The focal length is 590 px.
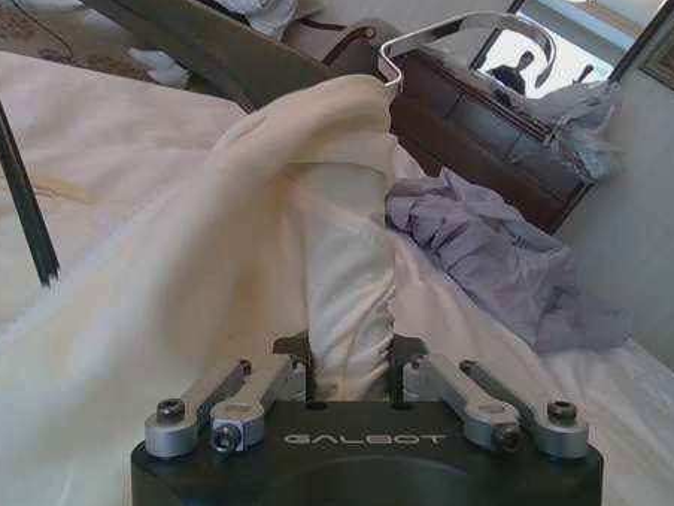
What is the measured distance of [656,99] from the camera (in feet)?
9.64

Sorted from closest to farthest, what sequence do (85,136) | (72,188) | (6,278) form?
(6,278)
(72,188)
(85,136)

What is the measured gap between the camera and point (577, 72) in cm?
305.0

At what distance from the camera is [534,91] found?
3.14 m

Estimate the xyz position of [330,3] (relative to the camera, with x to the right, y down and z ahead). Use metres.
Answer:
(-0.041, -1.586, 3.625)

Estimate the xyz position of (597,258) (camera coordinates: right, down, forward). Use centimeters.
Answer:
(138.1, 2.9, 315.2)

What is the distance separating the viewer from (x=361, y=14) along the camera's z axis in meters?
3.54

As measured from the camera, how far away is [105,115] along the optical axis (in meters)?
0.66

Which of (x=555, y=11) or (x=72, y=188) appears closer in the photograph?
(x=72, y=188)

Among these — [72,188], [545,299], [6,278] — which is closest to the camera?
[6,278]

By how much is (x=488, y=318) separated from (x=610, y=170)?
212.6 cm

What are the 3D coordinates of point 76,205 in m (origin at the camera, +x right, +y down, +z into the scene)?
(-0.222, -0.041, 0.490)

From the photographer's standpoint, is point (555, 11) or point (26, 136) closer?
point (26, 136)

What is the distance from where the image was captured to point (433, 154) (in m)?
2.98

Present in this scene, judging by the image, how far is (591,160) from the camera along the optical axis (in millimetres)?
2658

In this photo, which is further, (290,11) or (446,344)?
(290,11)

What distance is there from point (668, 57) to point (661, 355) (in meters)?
1.51

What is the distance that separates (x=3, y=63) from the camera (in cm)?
61.6

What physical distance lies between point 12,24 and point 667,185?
10.646 ft

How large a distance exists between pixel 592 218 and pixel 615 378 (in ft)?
7.64

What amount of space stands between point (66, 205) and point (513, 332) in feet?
2.15

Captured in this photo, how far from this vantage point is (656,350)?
10.127ft

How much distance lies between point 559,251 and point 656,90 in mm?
2353
